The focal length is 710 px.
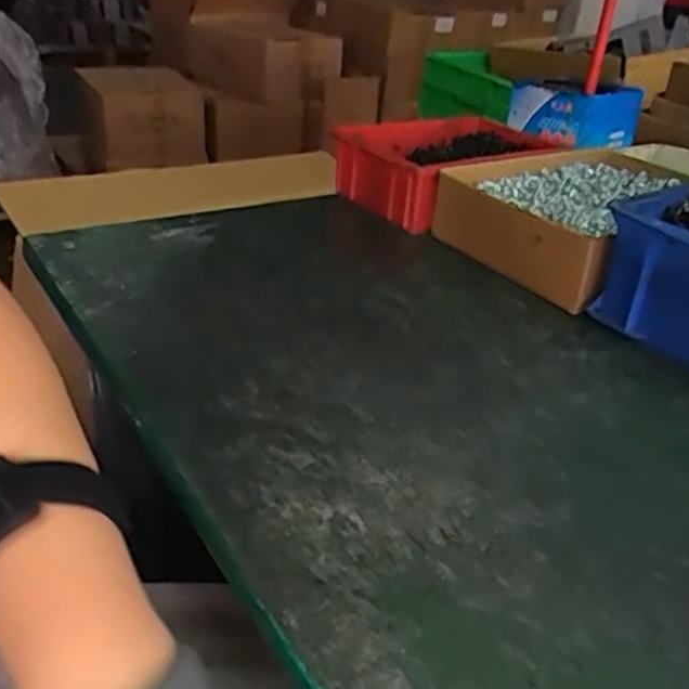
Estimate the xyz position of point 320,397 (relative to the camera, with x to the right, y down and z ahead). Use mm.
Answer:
(-13, 28, 380)

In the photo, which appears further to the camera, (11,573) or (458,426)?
(458,426)

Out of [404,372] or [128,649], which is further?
[404,372]

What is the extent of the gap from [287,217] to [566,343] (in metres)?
0.277

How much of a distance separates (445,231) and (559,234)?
0.118 m

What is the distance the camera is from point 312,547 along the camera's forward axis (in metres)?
0.291

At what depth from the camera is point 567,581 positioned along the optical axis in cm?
28.7

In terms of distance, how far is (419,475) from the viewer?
0.333 m

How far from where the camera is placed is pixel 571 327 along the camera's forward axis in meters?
0.482

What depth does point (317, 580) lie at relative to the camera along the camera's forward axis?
27.7 cm

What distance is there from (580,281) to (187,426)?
0.287 metres

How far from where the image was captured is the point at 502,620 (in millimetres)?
267

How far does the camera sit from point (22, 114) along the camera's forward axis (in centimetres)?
250.9

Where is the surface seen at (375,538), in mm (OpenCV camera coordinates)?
(13, 82, 298)

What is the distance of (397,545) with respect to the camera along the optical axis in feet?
0.969

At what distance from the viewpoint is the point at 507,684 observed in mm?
244

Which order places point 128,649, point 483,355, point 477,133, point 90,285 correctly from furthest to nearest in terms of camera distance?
point 477,133, point 90,285, point 483,355, point 128,649

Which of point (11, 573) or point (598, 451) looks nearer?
point (11, 573)

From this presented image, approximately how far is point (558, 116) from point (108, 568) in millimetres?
607

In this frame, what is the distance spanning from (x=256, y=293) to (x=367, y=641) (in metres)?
0.282

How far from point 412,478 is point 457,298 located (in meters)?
0.201

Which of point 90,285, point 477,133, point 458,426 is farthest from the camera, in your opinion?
point 477,133

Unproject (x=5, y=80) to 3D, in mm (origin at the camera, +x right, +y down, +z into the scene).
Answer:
(-1151, -897, 2428)
